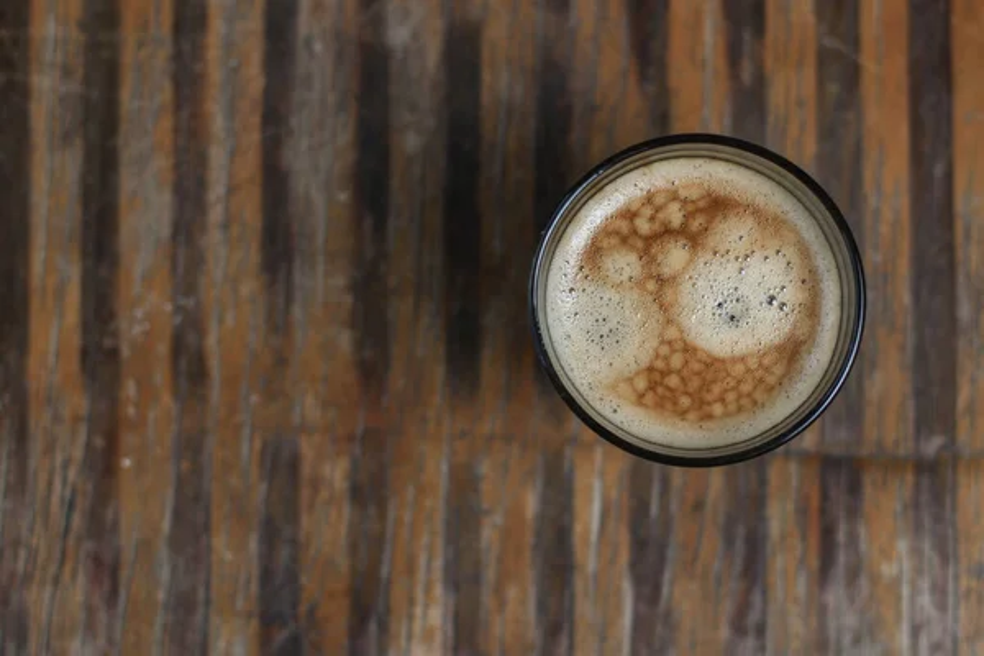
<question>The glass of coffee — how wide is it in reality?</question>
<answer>3.2 inches</answer>
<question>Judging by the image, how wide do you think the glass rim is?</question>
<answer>3.1 inches</answer>
